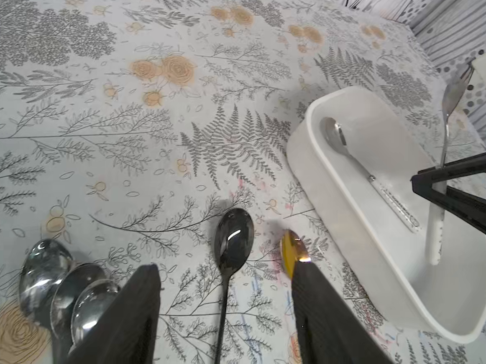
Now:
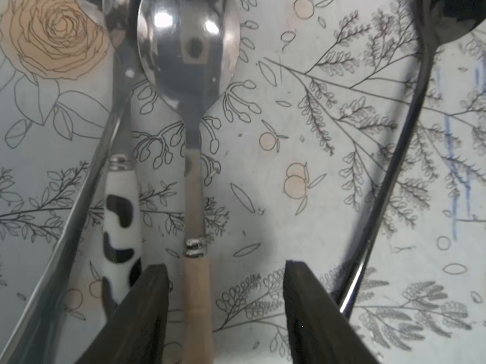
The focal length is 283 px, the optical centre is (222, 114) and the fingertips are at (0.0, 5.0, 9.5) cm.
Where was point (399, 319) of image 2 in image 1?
out of view
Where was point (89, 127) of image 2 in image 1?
out of view
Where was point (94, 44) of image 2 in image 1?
[42, 337]
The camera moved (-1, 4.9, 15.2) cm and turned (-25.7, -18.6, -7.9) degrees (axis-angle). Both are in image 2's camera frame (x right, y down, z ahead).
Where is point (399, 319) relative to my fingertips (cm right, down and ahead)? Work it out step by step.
Match in image 1: out of view, so can't triangulate
Depth ≈ 11.5 cm
Right of the camera ≈ 7.2 cm
Down from the camera ≈ 7.8 cm
From the fingertips = (right, down, depth) − fingertips = (7.2, 7.8, 11.5) − (0.0, 5.0, 9.5) = (7.2, 2.8, 2.0) cm
Between the fingers? no
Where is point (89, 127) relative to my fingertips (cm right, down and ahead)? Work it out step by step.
Match in image 1: out of view, so can't triangulate
Depth ≈ 10.4 cm
Right of the camera = (x − centre x) × depth ÷ focal length = (89 − 222) × 10.4 ÷ 283 = -4.9 cm
Down from the camera = (y − centre y) × depth ÷ focal length = (127 − 114) × 10.4 ÷ 283 = 0.5 cm
From the fingertips = (right, down, depth) − fingertips = (-4.9, 0.5, 10.4) − (0.0, 5.0, 9.5) = (-4.9, -4.5, 0.9) cm
Between the fingers? no
